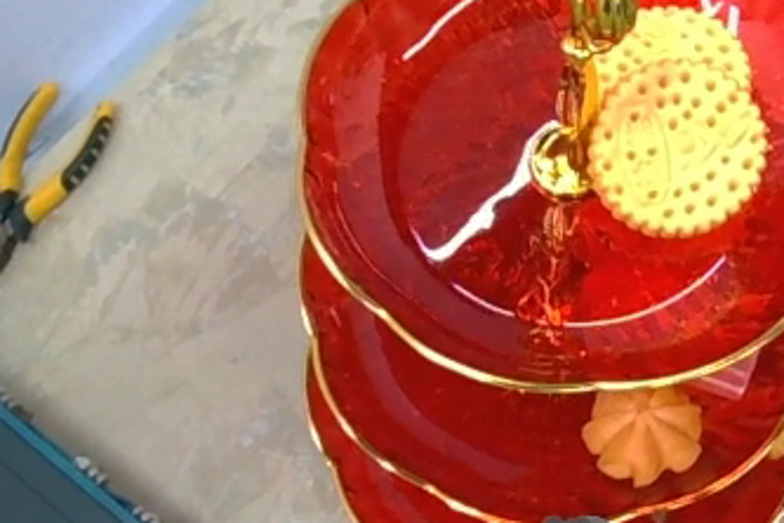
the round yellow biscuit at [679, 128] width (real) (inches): 1.8
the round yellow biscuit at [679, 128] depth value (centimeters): 27.5
